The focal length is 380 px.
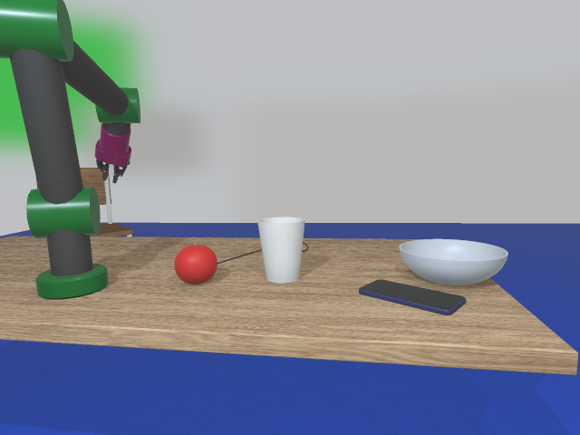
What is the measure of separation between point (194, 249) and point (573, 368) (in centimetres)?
56.9

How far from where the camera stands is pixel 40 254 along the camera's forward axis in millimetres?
992

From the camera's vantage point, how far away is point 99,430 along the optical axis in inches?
48.17

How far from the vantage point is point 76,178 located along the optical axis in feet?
2.106

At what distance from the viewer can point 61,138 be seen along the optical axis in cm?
60.1

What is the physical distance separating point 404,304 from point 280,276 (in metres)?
0.228

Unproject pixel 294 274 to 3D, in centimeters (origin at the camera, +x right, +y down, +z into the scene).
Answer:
(0.9, 10.6, 70.6)

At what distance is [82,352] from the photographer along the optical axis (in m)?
1.754

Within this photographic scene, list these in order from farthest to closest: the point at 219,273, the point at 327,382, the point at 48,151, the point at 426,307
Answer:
the point at 327,382, the point at 219,273, the point at 48,151, the point at 426,307

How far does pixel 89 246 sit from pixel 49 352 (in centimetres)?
142.8

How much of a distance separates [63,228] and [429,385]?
1347 mm

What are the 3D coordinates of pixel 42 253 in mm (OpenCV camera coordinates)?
(-658, 95, 1002)

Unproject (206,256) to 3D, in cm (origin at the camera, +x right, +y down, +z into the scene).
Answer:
(-15.2, 7.1, 68.3)

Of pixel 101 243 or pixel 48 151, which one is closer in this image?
pixel 48 151

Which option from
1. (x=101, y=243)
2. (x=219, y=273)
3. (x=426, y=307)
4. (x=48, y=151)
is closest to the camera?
(x=426, y=307)

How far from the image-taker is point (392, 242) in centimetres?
102.8

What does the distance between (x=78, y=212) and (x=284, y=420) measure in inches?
38.36

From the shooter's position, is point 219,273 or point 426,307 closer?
point 426,307

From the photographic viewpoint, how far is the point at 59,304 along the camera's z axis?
0.616m

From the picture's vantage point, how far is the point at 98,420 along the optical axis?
50.26 inches

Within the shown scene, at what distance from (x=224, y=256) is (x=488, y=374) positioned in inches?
47.97

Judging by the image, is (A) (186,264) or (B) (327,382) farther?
(B) (327,382)

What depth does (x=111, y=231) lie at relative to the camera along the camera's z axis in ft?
7.557
